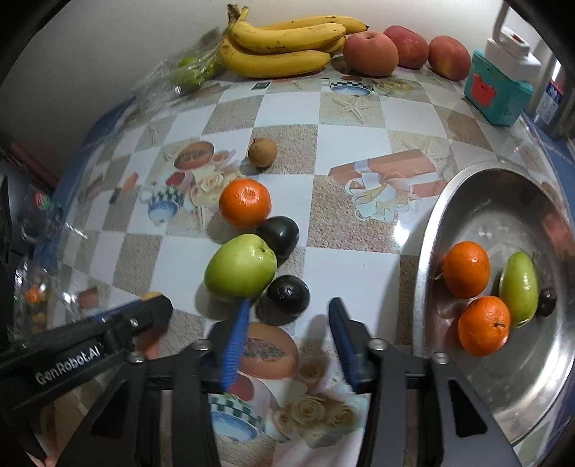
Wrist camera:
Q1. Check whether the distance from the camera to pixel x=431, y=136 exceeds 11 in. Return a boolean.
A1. False

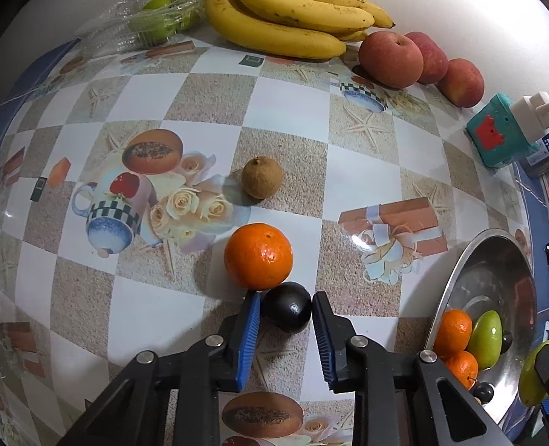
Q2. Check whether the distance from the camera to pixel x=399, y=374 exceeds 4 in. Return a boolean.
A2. False

